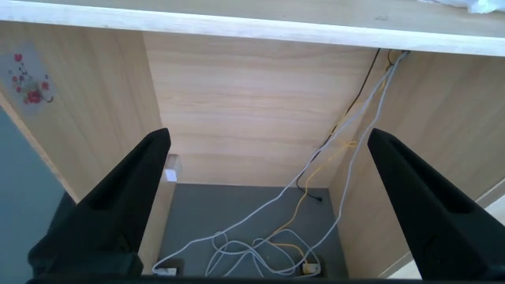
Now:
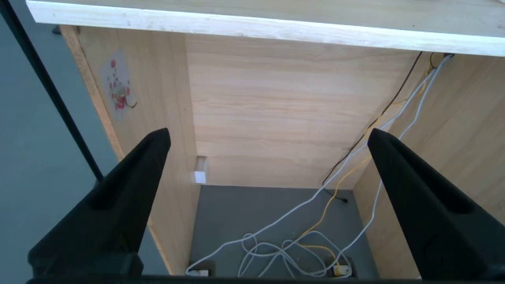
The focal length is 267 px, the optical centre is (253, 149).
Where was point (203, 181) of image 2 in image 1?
[174, 179]
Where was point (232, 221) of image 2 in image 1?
[204, 219]
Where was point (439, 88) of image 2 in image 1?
[397, 85]
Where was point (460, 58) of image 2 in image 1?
[414, 55]
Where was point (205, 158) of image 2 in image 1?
[176, 157]
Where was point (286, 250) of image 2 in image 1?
[255, 248]
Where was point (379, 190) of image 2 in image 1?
[346, 187]
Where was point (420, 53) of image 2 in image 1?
[378, 50]
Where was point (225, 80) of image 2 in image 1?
[187, 78]
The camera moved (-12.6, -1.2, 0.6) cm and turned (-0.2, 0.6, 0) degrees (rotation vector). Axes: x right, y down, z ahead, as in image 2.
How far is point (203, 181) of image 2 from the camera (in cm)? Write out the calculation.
Same point in image 1: (174, 179)
Lens distortion: small
Corrected for the turn = (174, 179) rotated by (0.2, -0.6, 0) degrees = (171, 178)
Shift in x = 171 - 203 = -32 px
Pixels from centre = 171 - 253 = -82 px
Depth = (focal length · move right - pixels from centre · move ahead) / shift = (267 · (-12.6) - (-82) · 0.6) / (-32) = (-3364.2 - (-49.2)) / (-32) = -3315 / (-32) = 103.6 cm
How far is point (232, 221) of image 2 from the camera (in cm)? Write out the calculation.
Same point in image 1: (204, 219)
Lens distortion: small
Corrected for the turn = (204, 219) rotated by (0.2, -0.6, 0) degrees = (201, 218)
Shift in x = 201 - 232 = -31 px
Pixels from centre = 201 - 253 = -52 px
Depth = (focal length · move right - pixels from centre · move ahead) / shift = (267 · (-12.6) - (-52) · 0.6) / (-31) = (-3364.2 - (-31.2)) / (-31) = -3333 / (-31) = 107.5 cm
